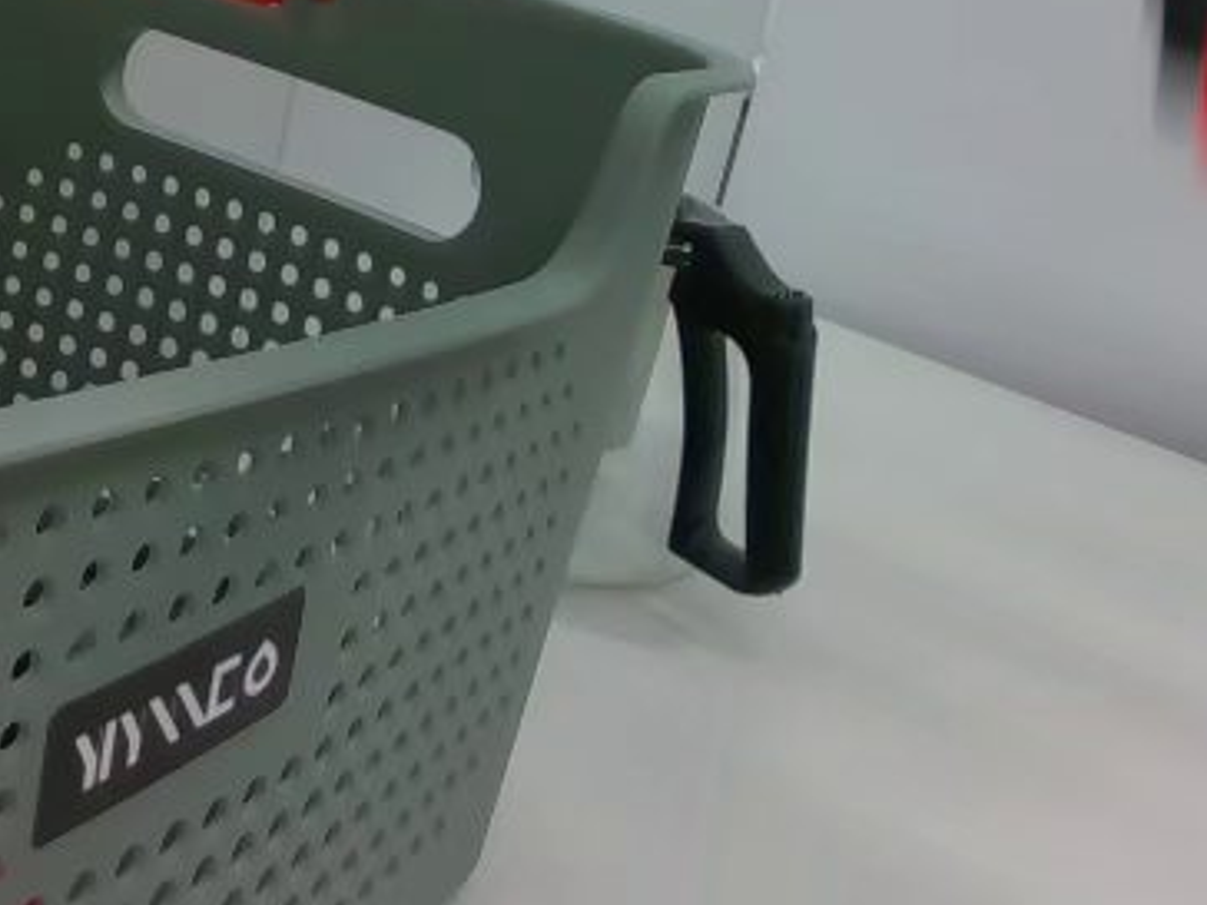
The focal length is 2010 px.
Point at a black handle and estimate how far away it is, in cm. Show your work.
Pixel: (727, 293)
Edge pixels: (742, 227), (742, 591)
Apparent span = 591 − 227 = 364 px
True span ≈ 11.0 cm
Depth = focal length × true span / apparent span = 2010 × 11.0 / 364 = 60.7 cm
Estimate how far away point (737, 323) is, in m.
0.594
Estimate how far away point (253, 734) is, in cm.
31.6
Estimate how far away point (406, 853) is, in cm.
39.1
